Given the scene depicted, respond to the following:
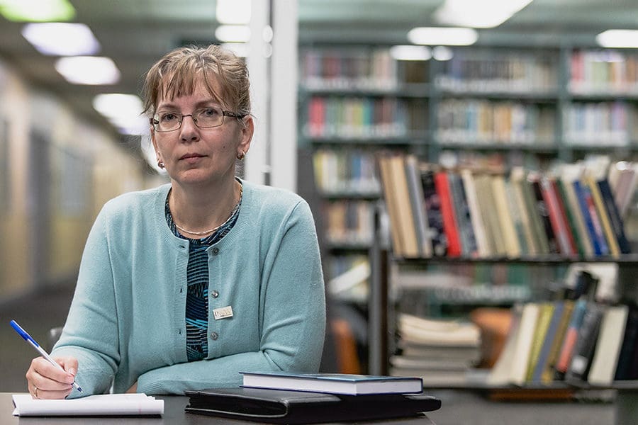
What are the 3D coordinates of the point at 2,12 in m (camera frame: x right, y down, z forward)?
(-1.43, -0.90, 3.69)

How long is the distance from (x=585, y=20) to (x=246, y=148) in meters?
5.61

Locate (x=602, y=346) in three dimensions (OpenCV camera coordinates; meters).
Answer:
(0.98, 0.46, 2.81)

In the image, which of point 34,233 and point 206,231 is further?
point 34,233

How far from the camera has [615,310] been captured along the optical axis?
2.84 m

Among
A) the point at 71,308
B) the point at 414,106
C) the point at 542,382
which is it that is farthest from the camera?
the point at 414,106

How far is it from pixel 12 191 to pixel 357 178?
2.88 meters

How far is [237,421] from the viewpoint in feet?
3.57

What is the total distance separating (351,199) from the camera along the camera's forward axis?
6141mm

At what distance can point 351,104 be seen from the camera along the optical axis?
608 cm

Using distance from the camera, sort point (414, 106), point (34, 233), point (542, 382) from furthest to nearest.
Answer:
point (414, 106)
point (34, 233)
point (542, 382)

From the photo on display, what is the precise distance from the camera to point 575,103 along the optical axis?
20.6 ft

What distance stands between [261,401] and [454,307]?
528 cm

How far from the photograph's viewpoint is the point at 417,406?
1.14m

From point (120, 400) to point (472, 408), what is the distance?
3.45 m

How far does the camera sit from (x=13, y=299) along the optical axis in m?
3.86

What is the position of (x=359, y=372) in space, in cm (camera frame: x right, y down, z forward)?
(21, 84, 430)

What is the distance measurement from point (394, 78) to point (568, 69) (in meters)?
1.31

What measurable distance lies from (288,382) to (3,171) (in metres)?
2.85

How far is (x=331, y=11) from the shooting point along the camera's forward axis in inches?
258

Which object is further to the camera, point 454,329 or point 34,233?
point 34,233

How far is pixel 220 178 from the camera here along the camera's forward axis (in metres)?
1.50

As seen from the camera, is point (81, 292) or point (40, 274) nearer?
point (81, 292)
